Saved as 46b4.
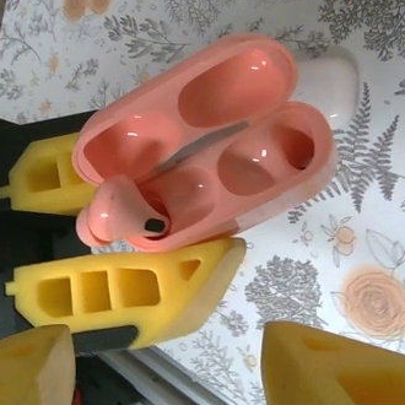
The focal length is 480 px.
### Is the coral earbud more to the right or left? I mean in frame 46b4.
left

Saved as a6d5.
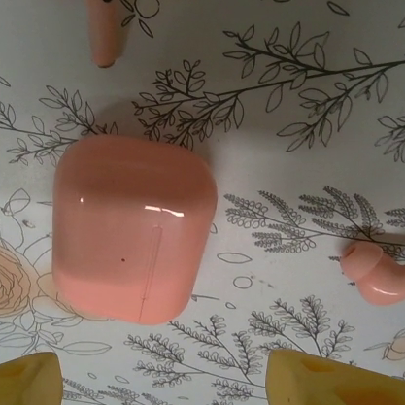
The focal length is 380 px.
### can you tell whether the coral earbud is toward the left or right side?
right

